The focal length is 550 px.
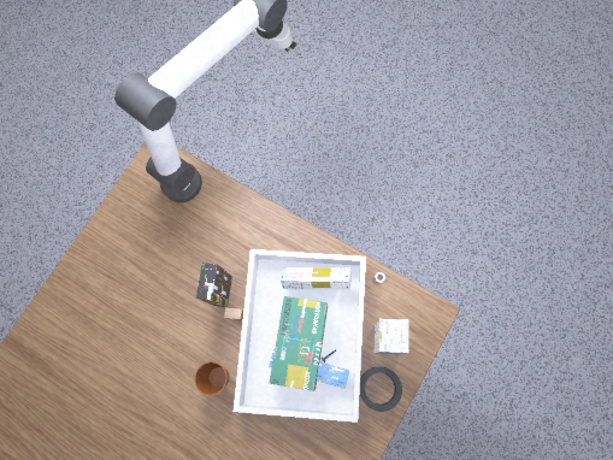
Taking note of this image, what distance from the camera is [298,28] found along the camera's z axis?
8.158 ft

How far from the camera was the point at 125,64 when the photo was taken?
249.5 centimetres

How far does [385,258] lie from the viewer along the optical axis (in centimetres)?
221.1

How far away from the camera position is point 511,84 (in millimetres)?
2357

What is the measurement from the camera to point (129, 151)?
7.843 feet

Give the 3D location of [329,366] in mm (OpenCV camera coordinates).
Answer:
(57, 341, 1376)

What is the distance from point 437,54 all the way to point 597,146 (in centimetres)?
78.1

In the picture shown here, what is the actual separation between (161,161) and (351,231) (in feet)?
3.510

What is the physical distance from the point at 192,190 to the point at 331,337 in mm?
553

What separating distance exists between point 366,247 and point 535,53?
3.797 ft

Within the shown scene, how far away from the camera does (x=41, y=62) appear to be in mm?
2524

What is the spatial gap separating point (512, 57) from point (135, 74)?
1.833m

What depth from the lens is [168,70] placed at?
115.3 cm

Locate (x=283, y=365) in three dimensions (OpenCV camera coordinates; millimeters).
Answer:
(-56, 328, 1332)

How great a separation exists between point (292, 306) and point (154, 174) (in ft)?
1.624

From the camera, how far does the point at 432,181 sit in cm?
227.6

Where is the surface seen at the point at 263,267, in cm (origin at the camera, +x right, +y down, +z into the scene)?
(-11.8, 10.3, 148.5)

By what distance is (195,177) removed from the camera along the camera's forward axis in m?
1.525

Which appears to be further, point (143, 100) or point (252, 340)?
point (252, 340)
